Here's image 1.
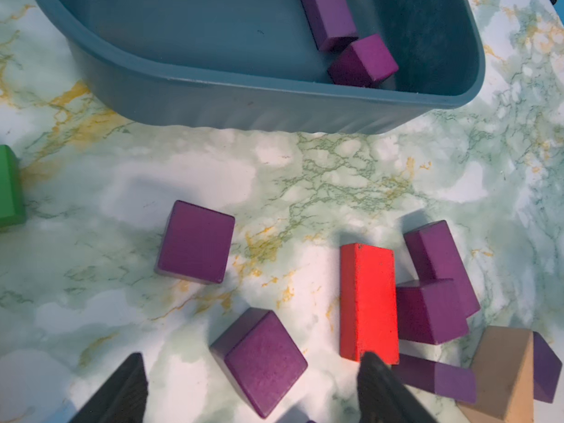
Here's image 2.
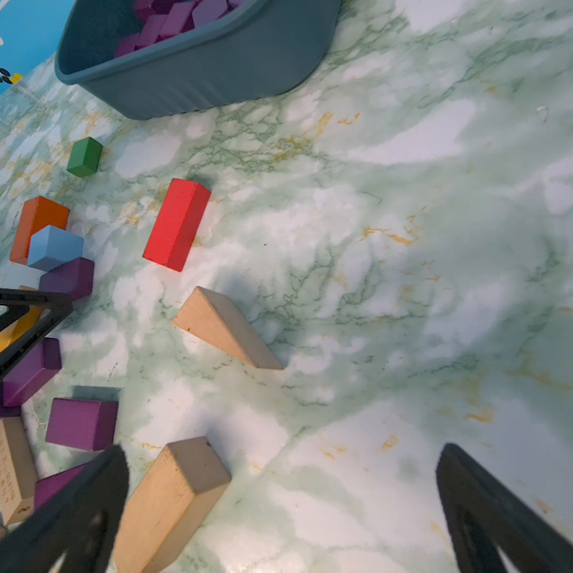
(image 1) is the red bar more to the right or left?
Right.
